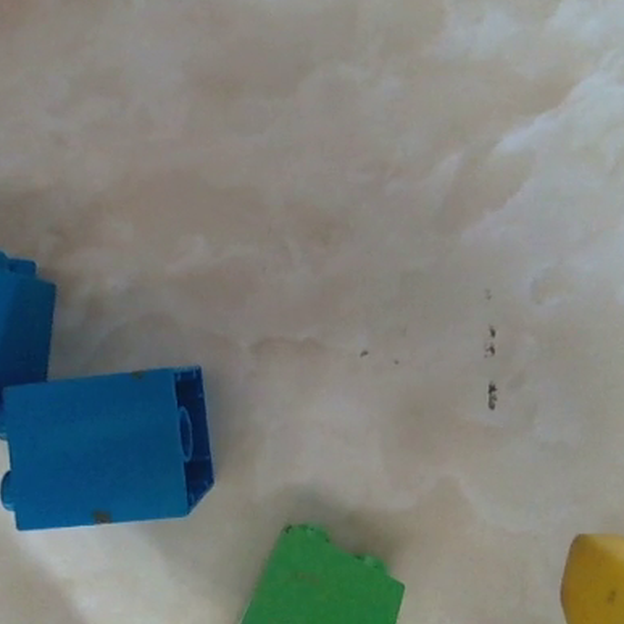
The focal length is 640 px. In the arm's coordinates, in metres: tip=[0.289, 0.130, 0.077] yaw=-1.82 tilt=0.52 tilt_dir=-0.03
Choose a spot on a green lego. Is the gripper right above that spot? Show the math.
Green lego: pixel (312, 619)
Spot straight below the gripper: (302, 481)
Error right in the image ~ 0.004 m
Error up in the image ~ -0.026 m
Image right, in the arm's axes = (cos(yaw), sin(yaw)) = (cos(-1.82), sin(-1.82)) = (-0.247, -0.969)
Image up, in the arm's axes = (-sin(yaw), cos(yaw)) = (0.969, -0.247)
Move = error right * image right + error up * image up = 0.004 * (-0.247, -0.969) + (-0.026) * (0.969, -0.247) = (-0.026, 0.003) m
Goal = tip + move = (0.289, 0.130) + (-0.026, 0.003) = (0.263, 0.133) m
Distance to move = sqrt((-0.026)**2 + 0.003**2) = 0.026 m
Lined up (within 0.02 m)? 0.026 >= 0.02, so no
